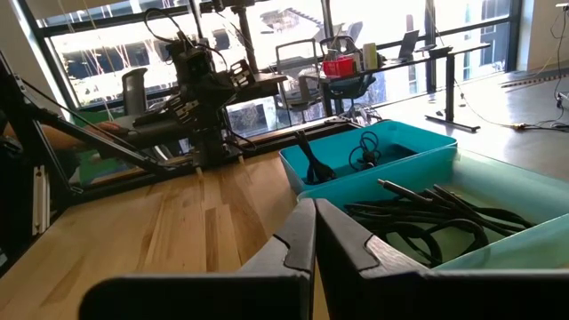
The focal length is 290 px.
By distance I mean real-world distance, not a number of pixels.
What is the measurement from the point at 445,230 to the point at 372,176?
11.2 centimetres

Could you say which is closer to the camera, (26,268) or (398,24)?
(26,268)

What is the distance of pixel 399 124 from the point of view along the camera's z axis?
0.58 meters

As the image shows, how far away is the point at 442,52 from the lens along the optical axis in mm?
2585

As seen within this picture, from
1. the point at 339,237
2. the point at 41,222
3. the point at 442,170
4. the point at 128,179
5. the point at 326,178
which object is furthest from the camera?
the point at 128,179

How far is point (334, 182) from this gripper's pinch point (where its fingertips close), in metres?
0.28

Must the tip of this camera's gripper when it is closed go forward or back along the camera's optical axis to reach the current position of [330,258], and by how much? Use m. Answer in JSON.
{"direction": "back", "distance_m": 0.030}

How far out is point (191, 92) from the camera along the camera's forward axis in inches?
21.55

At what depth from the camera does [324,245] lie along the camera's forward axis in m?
0.09

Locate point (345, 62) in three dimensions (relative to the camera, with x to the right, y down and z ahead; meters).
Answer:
(0.464, -0.820, 2.417)

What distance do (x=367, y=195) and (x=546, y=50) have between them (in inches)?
225.99

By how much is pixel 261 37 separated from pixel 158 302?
3.75 m

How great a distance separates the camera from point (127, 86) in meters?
1.78

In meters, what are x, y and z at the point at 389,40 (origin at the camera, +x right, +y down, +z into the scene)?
(1.407, -1.692, 4.048)

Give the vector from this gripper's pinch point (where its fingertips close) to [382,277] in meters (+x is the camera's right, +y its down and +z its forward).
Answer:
(0.006, 0.002, -0.058)

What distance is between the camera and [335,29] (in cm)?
377.4

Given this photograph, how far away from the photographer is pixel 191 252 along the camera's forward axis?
16.48 inches

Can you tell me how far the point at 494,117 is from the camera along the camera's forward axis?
3.11m

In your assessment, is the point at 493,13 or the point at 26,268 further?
the point at 493,13

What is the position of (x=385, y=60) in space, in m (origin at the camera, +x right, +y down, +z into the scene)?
(0.885, -0.923, 2.668)

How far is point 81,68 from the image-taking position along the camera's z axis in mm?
3224

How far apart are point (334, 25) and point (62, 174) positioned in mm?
3755

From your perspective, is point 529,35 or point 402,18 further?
point 529,35

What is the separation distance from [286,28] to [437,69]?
7.600ft

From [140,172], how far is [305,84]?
2756 mm

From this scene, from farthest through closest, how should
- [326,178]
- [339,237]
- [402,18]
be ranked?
[402,18] → [326,178] → [339,237]

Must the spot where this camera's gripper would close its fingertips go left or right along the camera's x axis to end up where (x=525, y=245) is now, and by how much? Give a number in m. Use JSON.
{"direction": "right", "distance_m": 0.193}
